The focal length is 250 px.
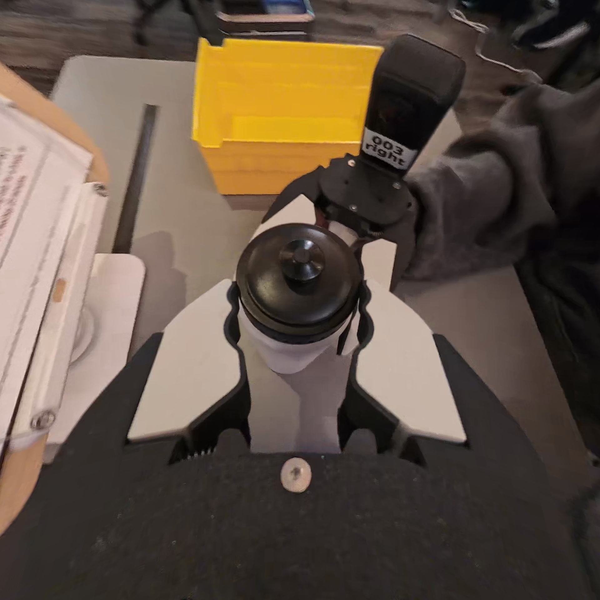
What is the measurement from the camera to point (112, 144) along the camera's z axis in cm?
41.7

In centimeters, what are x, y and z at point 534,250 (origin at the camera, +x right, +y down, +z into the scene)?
(37.7, -7.9, 40.5)

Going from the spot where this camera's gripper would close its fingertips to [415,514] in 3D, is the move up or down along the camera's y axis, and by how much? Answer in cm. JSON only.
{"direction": "down", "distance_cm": 4.7}

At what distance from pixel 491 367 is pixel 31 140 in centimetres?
53.9

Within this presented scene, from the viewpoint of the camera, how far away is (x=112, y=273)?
33.5cm

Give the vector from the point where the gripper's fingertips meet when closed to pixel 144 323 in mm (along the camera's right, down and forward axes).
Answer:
(-196, 40, 177)

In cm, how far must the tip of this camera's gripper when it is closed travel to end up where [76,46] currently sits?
240.9

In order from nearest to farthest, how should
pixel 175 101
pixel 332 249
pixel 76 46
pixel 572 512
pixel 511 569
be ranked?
pixel 511 569, pixel 332 249, pixel 572 512, pixel 175 101, pixel 76 46

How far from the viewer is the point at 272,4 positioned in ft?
3.84

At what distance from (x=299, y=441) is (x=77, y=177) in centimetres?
34.3

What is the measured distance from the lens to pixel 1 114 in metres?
0.19

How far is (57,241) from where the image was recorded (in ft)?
0.66

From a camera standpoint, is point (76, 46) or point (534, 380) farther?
point (76, 46)

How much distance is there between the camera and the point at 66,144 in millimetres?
224

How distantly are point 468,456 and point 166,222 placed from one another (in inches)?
16.68

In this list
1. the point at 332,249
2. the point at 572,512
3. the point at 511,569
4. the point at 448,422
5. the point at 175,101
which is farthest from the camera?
the point at 175,101

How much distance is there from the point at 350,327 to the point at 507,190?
1.116 ft

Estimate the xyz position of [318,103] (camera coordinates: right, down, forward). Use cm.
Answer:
(3.4, -35.5, 45.6)

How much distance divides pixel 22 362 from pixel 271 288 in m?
0.18

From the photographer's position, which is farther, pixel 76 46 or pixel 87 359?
pixel 76 46

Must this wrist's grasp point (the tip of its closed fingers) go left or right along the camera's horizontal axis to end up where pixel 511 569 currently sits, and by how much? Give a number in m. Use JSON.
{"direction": "right", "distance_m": 0.034}

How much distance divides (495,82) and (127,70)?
2380 millimetres

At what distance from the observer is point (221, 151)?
0.32m

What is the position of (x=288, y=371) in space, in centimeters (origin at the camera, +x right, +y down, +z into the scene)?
(-1.2, 7.8, 27.5)

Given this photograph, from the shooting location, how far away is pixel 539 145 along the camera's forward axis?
339mm

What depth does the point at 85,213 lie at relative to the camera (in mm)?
215

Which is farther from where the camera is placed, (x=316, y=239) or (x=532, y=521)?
(x=316, y=239)
